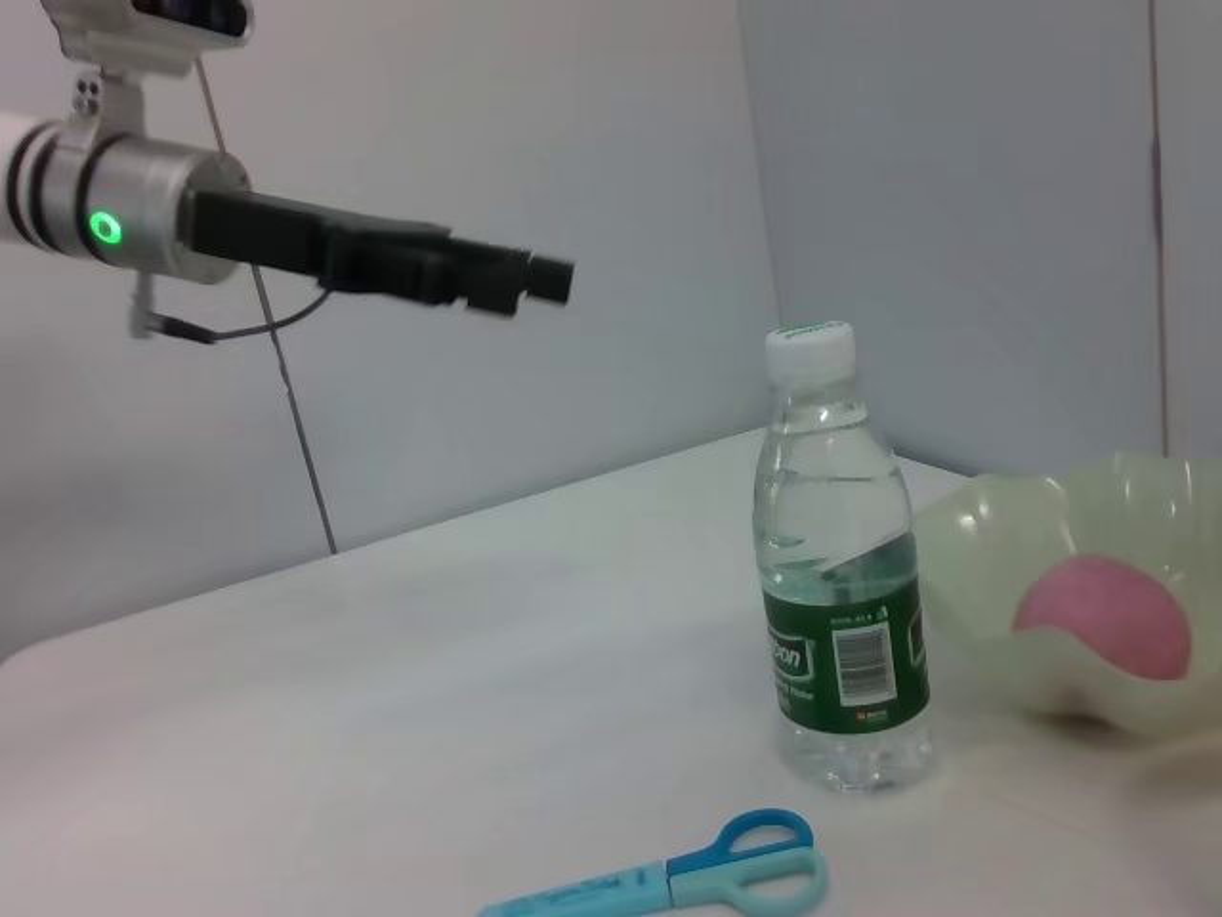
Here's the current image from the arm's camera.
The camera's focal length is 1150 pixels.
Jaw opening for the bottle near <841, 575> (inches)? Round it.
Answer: 2 in
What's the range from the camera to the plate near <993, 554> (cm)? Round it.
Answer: 57 cm
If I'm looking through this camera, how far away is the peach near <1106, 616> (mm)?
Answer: 445 mm
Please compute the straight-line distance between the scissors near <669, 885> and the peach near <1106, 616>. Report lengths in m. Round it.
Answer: 0.19 m
